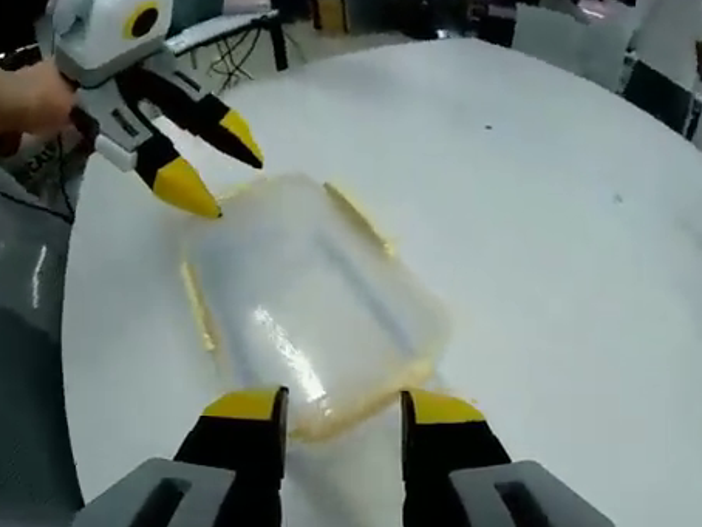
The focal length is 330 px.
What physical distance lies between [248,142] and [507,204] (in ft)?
0.825

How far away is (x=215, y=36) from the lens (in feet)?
1.701

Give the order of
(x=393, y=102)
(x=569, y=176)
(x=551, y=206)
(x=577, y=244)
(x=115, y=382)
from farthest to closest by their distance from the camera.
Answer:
(x=393, y=102) → (x=569, y=176) → (x=551, y=206) → (x=577, y=244) → (x=115, y=382)

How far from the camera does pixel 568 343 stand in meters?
0.204

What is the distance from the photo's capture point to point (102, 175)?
0.435 m

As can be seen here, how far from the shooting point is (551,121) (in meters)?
0.435

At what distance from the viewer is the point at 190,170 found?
6.95 inches

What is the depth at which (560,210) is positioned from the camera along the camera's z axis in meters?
0.295

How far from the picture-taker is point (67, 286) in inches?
10.77

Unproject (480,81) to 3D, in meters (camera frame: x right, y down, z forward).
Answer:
(0.266, -0.363, 0.551)

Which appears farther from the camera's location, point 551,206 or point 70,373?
point 551,206

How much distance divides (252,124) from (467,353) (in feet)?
1.466

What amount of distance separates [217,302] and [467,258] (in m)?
0.207

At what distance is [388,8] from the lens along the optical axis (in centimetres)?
381.2

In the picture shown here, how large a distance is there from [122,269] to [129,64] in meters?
0.213

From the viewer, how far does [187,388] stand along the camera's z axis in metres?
0.204

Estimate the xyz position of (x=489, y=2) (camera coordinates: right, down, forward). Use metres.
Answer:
(1.947, -3.496, 3.095)

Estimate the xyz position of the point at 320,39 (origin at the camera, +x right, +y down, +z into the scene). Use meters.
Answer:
(-0.416, -3.345, 4.064)

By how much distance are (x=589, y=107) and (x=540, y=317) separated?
1.880 feet

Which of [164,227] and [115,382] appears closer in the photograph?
[115,382]

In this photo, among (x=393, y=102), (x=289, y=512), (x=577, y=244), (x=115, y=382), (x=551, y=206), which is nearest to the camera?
(x=289, y=512)

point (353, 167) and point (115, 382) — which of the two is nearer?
point (115, 382)

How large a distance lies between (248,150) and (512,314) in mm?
232
